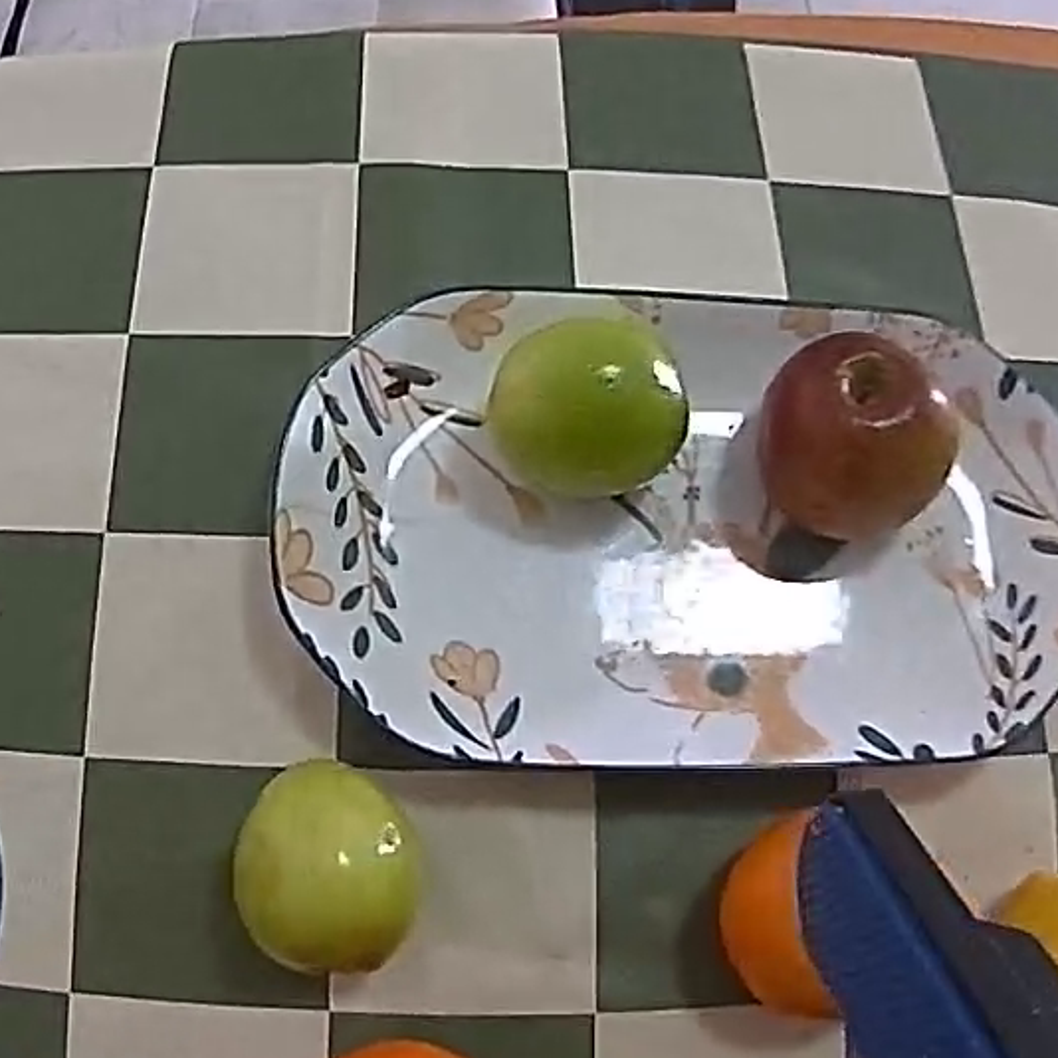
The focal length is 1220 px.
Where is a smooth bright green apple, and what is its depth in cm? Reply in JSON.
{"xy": [587, 407], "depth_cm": 35.8}
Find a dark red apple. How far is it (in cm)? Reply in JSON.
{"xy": [860, 440], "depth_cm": 34.6}
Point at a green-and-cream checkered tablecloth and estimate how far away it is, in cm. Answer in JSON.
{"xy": [28, 397], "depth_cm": 42.2}
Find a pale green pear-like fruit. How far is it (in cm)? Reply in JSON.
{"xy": [325, 866], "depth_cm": 31.4}
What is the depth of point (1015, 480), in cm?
38.9
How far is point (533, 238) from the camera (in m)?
0.446
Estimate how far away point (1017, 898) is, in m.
0.327
